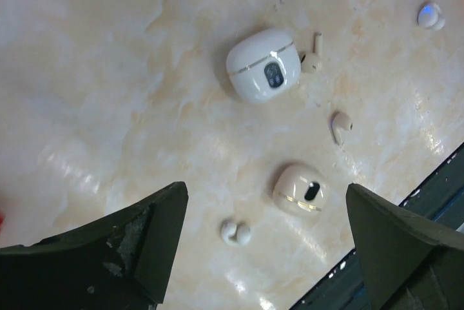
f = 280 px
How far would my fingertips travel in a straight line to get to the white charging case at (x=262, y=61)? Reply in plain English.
Measured at the fingertips, my distance to the white charging case at (x=262, y=61) is 9.4 cm.
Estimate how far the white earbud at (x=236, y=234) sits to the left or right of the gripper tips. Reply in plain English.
The sideways correction needed to align the end effector with the white earbud at (x=236, y=234) is 2.6 cm left.
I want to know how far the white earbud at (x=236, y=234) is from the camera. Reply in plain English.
The distance from the camera to the white earbud at (x=236, y=234) is 25.7 cm.
